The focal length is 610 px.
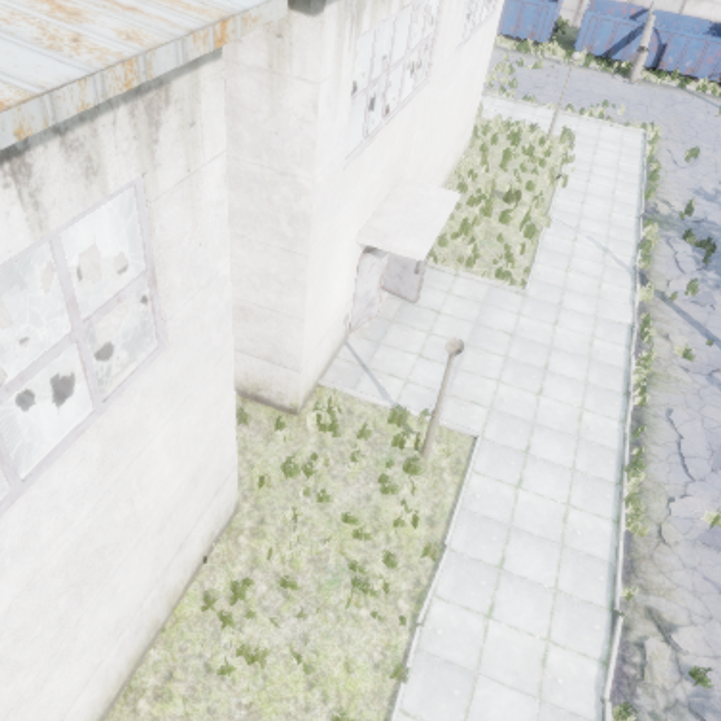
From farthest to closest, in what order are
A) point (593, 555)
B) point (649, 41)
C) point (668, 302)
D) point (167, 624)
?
point (649, 41) → point (668, 302) → point (593, 555) → point (167, 624)

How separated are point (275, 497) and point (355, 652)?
3.25 metres

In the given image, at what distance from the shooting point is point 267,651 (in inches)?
364

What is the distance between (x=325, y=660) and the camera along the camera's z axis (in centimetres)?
925

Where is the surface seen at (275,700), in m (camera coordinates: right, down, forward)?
(-1.26, 5.03, 8.72)

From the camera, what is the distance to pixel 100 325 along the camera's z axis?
9.05m

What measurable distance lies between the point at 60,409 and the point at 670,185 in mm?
23694

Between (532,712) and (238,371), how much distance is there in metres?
8.22

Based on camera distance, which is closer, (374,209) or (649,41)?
(374,209)

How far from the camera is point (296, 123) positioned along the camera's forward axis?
9188mm

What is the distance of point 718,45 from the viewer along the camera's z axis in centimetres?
3495

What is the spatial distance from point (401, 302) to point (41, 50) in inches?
510

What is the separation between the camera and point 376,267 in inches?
577

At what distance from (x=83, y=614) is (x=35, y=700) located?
3.13 feet

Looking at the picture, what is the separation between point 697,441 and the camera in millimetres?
13944

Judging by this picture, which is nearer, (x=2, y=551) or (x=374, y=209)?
(x=2, y=551)

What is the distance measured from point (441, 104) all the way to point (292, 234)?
910cm

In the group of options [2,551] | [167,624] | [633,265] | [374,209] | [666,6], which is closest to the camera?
[2,551]

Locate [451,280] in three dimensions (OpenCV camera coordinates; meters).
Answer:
(2.60, -2.22, 17.77)

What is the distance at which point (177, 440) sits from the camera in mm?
7812

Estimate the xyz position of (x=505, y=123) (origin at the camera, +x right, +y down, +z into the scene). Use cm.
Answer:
(611, -993, 2677)

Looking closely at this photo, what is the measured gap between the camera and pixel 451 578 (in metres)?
10.6

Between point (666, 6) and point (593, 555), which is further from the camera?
point (666, 6)
